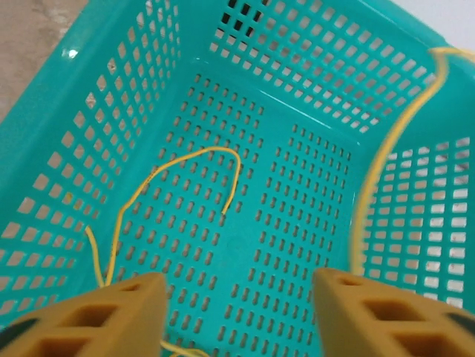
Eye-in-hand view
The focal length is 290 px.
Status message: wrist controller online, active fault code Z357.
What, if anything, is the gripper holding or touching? Possibly a yellow cord
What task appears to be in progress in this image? Possibly handling a yellow cord
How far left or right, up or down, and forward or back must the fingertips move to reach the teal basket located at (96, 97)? 67 mm left, 46 mm up, 70 mm forward
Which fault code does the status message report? The status message reports fault code Z357.
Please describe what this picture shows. The picture shows a perforated teal plastic basket viewed from above, with a thin yellow cord lying inside it and blurred gripper fingers at the bottom edge.
